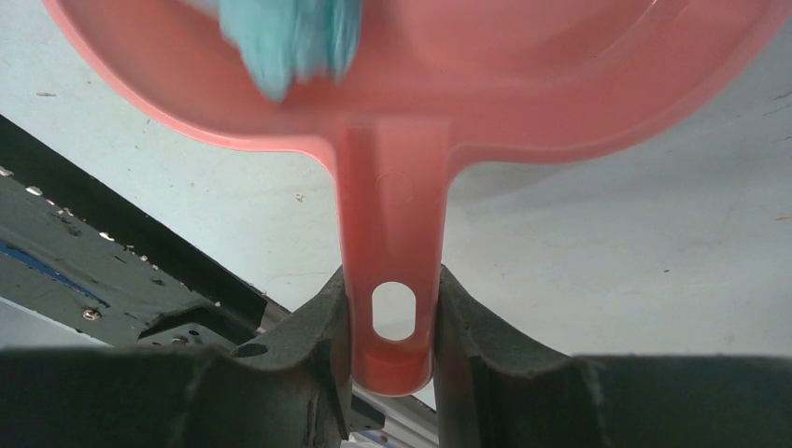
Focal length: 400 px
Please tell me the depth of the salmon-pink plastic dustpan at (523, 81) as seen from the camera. Approximately 109 mm
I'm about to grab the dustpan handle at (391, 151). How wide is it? Approximately 26 mm
